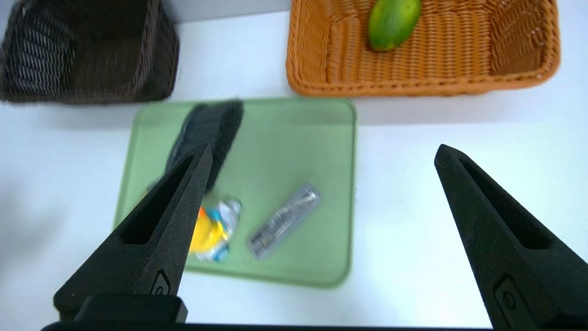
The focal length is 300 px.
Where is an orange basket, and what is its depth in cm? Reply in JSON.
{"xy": [480, 47], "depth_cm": 40.7}
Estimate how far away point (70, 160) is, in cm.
54.8
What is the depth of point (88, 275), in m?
0.064
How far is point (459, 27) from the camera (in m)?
0.421
